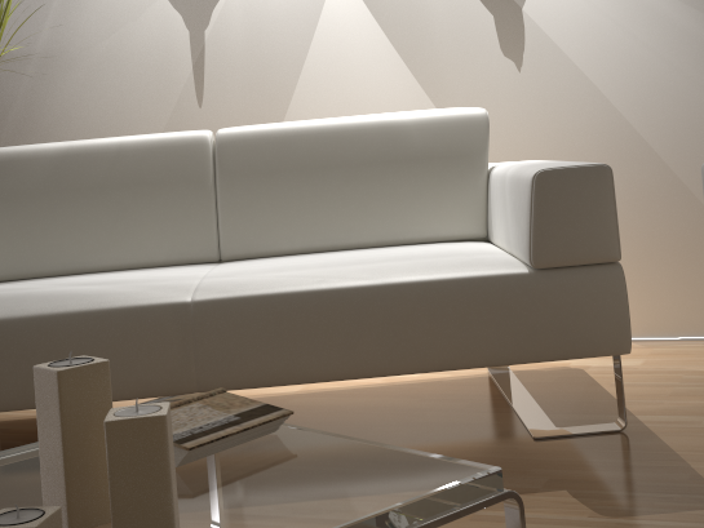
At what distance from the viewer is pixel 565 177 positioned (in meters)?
2.30

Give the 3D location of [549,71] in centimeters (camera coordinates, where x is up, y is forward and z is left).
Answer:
(60, 349, -62)

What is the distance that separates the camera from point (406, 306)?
2.32m

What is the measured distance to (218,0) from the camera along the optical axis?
394 cm

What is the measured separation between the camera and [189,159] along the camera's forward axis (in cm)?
295

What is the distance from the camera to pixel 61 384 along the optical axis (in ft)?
4.29

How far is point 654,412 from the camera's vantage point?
2638mm

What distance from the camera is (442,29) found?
3614 mm

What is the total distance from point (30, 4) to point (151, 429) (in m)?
3.42

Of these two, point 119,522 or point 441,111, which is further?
point 441,111

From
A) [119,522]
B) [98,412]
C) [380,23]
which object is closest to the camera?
[119,522]

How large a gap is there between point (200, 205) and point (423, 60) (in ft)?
3.58

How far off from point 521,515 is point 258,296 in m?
0.99

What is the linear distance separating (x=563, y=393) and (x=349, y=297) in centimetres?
83

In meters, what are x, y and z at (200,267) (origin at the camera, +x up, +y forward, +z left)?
(-0.01, 2.77, 0.36)

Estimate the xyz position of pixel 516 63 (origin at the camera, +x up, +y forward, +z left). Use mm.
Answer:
(631, 3532, -520)

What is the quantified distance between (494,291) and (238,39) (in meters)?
1.94

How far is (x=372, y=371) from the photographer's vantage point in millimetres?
2340

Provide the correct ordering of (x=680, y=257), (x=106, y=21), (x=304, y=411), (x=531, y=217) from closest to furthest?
(x=531, y=217), (x=304, y=411), (x=680, y=257), (x=106, y=21)

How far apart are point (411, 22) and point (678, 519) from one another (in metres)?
2.12

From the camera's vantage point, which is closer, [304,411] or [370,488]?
[370,488]

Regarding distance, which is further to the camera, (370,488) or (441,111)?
(441,111)

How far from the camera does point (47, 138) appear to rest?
432 cm
